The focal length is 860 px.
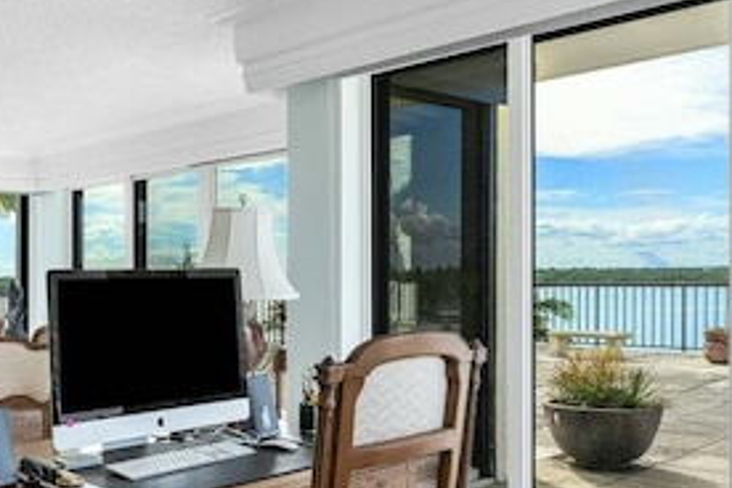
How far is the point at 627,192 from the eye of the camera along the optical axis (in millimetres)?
3571

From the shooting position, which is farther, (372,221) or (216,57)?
(216,57)

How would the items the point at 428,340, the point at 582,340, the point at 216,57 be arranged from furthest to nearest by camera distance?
the point at 216,57, the point at 582,340, the point at 428,340

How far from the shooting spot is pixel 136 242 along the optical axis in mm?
7525

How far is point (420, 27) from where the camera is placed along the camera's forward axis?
3.71 m

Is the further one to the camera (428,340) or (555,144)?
(555,144)

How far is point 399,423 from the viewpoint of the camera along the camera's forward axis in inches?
64.1

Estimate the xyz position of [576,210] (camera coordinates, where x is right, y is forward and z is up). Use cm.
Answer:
(82, 367, 13)

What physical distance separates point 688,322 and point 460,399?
193 centimetres

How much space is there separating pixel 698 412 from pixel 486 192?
46.7 inches

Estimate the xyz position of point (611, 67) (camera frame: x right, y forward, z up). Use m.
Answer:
(0.93, 3.63, 0.69)

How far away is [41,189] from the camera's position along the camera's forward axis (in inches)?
329

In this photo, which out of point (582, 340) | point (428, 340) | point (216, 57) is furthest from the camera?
point (216, 57)

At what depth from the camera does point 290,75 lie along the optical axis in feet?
13.8

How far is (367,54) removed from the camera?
12.8 feet

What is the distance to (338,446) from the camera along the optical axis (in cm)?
149

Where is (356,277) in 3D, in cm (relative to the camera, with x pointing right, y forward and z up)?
(-6, 423, -16)

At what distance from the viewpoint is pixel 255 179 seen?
22.0ft

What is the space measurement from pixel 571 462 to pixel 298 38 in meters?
2.24

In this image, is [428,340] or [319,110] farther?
[319,110]

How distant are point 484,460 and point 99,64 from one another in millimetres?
3230

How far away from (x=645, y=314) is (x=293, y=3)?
207 cm

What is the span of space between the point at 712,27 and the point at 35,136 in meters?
5.79
